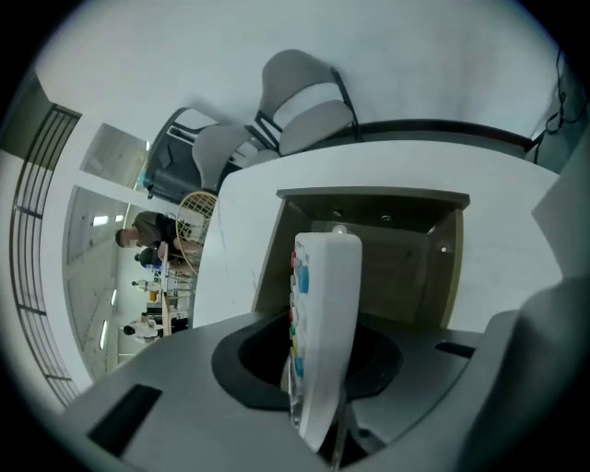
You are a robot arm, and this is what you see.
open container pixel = (410, 268)
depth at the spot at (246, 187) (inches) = 9.1
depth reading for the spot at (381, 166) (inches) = 4.4
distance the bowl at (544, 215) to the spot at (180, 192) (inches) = Not visible.
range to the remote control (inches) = 1.9
